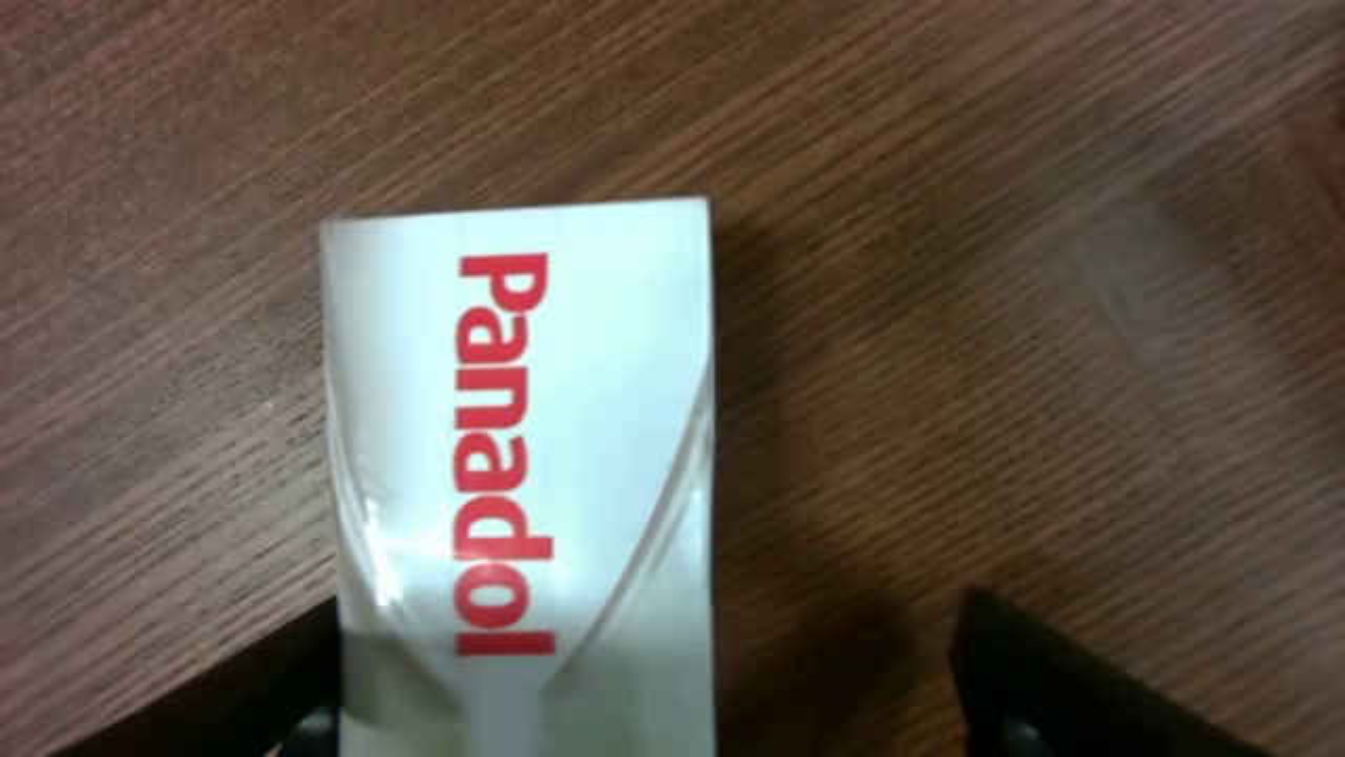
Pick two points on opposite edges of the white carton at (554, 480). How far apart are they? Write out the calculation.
Real span ≈ 4.4 cm
Edges: (335, 485), (711, 477)
Apparent span = √((711 − 335)² + (485 − 477)²) = 376 px
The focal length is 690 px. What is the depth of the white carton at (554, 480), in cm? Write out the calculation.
Distance = focal length × real span ÷ apparent span = 690 × 4.4 ÷ 376 = 8.1 cm
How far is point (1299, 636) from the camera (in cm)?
10.3
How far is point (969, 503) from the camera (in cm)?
10.6
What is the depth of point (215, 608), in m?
0.111
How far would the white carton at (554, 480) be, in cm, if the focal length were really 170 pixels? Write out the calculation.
Distance = focal length × real span ÷ apparent span = 170 × 4.4 ÷ 376 = 2.0 cm
